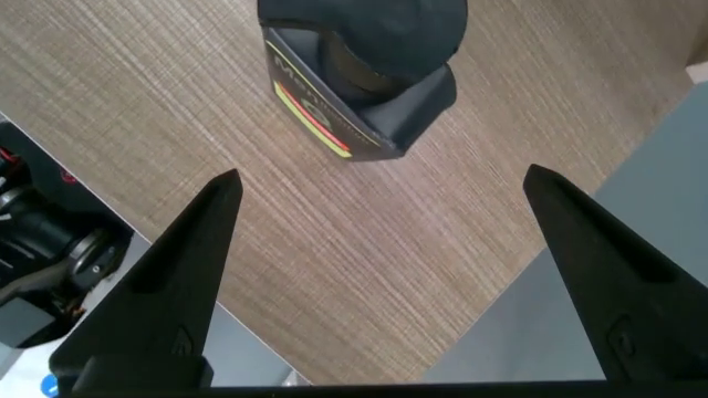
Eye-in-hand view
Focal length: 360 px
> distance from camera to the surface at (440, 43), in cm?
8.0cm
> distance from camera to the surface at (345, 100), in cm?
11.3cm
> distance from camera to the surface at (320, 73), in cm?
10.9cm
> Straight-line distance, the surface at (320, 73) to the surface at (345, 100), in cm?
1.1cm
